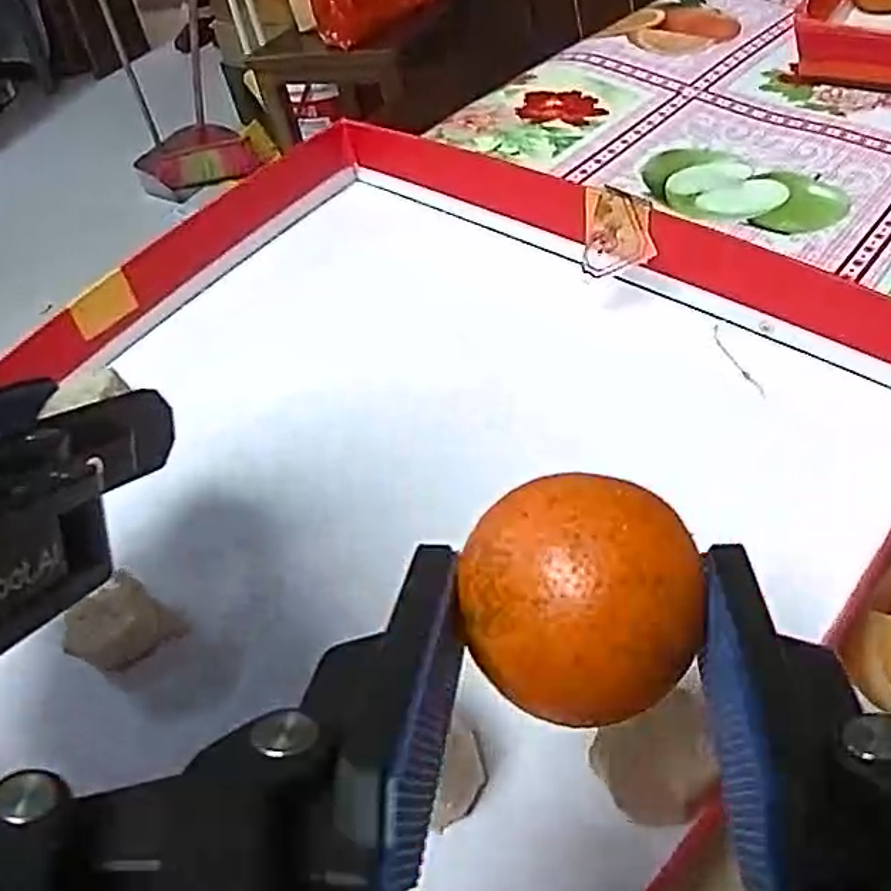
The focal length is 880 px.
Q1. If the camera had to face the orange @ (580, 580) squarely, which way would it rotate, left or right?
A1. right

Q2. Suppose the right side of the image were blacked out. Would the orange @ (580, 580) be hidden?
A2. yes

